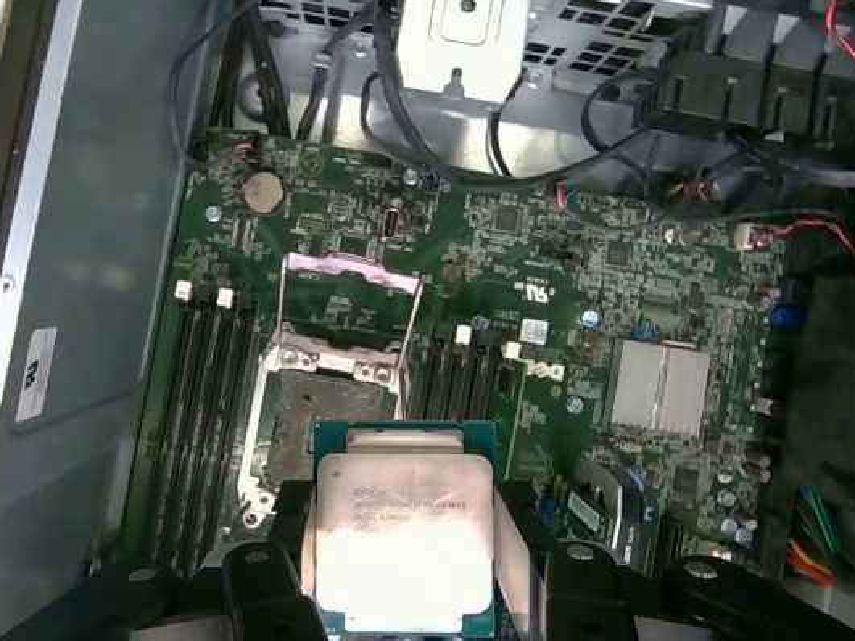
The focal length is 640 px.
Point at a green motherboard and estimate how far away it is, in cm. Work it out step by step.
Pixel: (607, 347)
Edge pixels: (155, 341), (749, 445)
Span in the image = sqrt((749 - 155)^2 + (445 - 341)^2) = 603 px
Real span ≈ 30.2 cm
Distance from the camera = focal length * real span / span in the image = 640 * 30.2 / 603 = 32.1 cm
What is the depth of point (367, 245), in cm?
32.2
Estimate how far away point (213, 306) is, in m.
0.312
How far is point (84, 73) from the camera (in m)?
0.191
